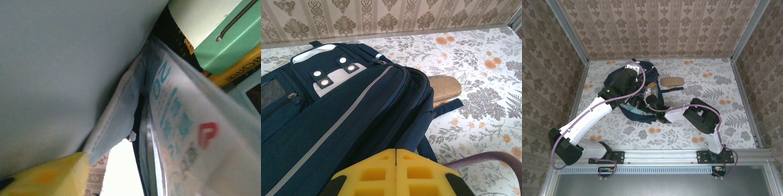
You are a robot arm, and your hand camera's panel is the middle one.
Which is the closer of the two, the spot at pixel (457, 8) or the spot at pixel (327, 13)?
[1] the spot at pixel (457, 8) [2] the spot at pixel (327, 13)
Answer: [2]
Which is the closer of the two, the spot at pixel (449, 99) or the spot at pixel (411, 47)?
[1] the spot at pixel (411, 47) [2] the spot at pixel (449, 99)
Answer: [2]
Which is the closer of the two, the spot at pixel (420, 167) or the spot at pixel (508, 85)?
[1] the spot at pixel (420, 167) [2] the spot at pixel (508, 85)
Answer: [1]
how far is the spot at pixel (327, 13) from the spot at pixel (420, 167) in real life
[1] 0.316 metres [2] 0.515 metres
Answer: [2]
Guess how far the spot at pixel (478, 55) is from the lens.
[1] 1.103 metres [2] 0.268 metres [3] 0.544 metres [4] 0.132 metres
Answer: [3]
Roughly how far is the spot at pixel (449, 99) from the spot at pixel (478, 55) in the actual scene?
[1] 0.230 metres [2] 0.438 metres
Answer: [1]
